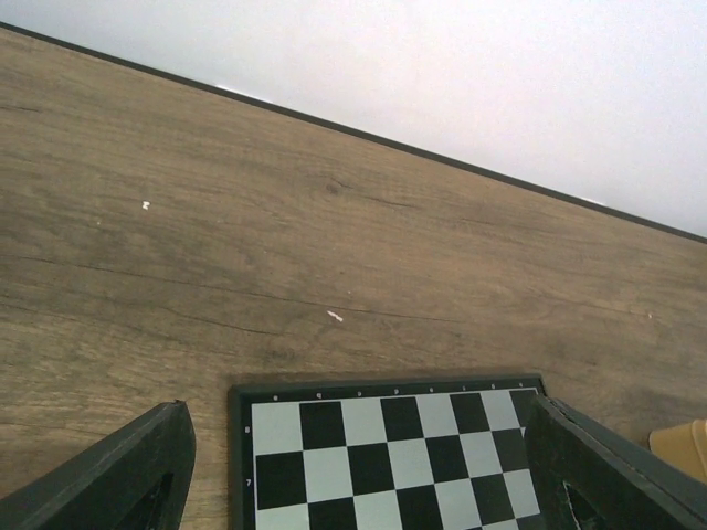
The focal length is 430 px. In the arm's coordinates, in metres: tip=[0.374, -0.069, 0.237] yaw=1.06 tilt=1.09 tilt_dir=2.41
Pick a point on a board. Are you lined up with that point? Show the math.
Board: pixel (361, 455)
Spot straight below the gripper: (227, 515)
Gap right in the picture ≈ 0.085 m
Gap up in the picture ≈ 0.039 m
Picture right, in the arm's axes = (cos(yaw), sin(yaw)) = (cos(1.06), sin(1.06)) = (0.489, 0.872)
Picture up, in the arm's axes = (-sin(yaw), cos(yaw)) = (-0.872, 0.489)
Move = gap right × picture right + gap up × picture up = 0.085 × (0.489, 0.872) + 0.039 × (-0.872, 0.489) = (0.008, 0.093) m
New position = tip + move = (0.374, -0.069) + (0.008, 0.093) = (0.382, 0.024) m
Distance to move = √(0.008² + 0.093²) = 0.093 m
Lined up (within 0.02 m)? 0.093 ≥ 0.02, so no
